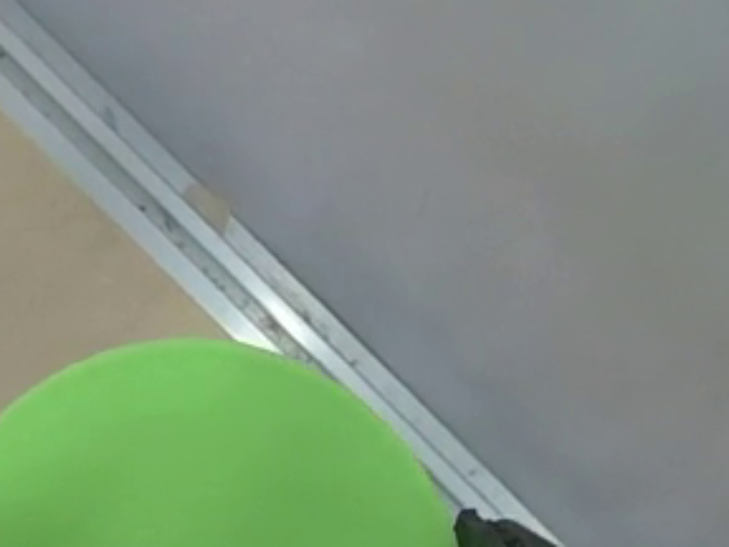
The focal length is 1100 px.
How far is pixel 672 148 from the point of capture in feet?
0.970

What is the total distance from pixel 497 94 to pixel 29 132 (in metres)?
0.269

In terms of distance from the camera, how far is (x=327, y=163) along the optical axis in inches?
17.44

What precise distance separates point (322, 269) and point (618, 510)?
170 millimetres

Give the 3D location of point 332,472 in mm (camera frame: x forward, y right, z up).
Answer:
(150, -5, -27)

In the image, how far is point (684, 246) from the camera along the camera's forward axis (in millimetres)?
323

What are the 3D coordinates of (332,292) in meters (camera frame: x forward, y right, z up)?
(0.540, -0.017, -0.010)

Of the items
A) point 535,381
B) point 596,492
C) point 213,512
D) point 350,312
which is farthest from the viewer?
point 350,312

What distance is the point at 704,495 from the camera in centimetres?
42.7

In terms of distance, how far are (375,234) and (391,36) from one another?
4.95 inches

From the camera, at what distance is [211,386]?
0.500 ft

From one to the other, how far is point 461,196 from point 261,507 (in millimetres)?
254

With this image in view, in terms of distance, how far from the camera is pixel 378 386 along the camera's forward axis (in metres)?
0.549

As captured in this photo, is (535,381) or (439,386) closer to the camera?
(535,381)

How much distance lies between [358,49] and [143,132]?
0.213 metres

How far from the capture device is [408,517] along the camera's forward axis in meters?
0.149

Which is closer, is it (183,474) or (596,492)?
(183,474)

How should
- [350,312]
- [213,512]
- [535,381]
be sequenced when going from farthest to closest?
[350,312], [535,381], [213,512]

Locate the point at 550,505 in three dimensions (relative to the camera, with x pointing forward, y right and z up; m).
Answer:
(0.539, 0.087, -0.111)

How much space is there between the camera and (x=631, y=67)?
0.932ft

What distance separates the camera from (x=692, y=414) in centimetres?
39.1

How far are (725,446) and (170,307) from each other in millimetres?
246
